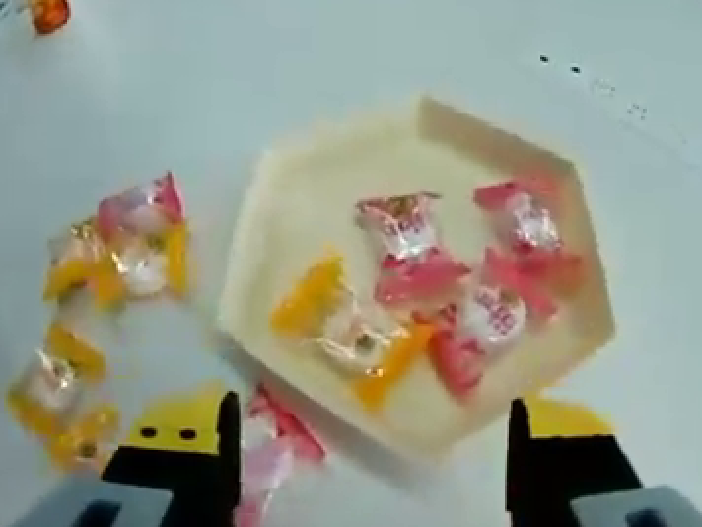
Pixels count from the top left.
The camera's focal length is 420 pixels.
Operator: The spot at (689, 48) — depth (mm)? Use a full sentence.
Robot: Relative to the camera, the spot at (689, 48) sits at a depth of 361 mm.
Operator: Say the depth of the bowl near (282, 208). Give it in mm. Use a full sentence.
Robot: Seen from the camera, the bowl near (282, 208) lies at a depth of 245 mm.
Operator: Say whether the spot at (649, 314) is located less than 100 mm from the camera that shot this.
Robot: no
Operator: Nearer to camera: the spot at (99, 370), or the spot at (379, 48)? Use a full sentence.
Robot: Of the spot at (99, 370) and the spot at (379, 48), the one in front from the camera's view is the spot at (99, 370).
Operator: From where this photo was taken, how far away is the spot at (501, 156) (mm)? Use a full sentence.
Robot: The distance between the camera and the spot at (501, 156) comes out to 247 mm.
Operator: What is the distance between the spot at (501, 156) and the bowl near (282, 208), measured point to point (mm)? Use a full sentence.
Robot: Between the spot at (501, 156) and the bowl near (282, 208), the distance is 142 mm.
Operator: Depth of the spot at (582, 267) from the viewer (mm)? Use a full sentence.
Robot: The spot at (582, 267) lies at roughly 199 mm from the camera.
